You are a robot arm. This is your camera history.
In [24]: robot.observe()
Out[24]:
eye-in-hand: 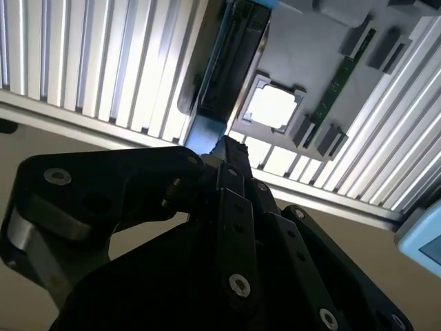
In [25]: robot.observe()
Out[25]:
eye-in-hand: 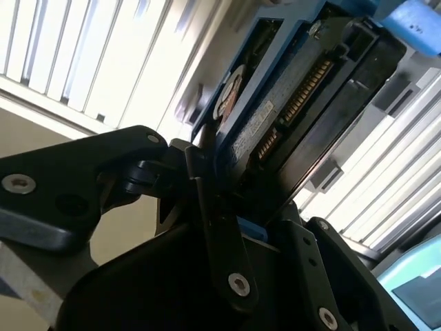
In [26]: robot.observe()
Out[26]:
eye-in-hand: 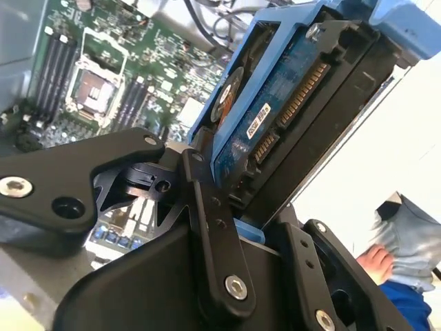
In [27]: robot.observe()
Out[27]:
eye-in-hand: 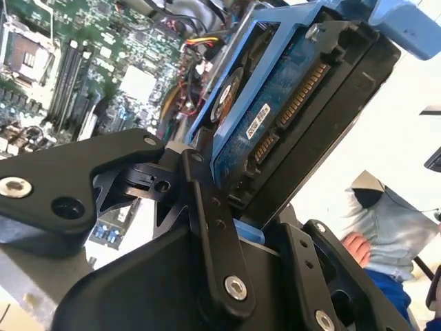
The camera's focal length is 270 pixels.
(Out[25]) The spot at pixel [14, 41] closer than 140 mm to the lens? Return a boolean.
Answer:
False
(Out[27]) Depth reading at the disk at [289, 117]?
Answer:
96 mm
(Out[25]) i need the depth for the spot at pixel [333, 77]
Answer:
93 mm
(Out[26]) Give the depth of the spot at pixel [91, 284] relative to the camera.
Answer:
58 mm
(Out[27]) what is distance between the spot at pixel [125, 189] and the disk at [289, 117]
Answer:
66 mm
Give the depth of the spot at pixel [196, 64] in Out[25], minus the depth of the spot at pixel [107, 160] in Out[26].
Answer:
190 mm
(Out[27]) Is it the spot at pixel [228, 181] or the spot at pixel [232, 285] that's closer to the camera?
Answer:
The spot at pixel [232, 285]
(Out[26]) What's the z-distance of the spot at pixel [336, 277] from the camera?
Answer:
101 mm
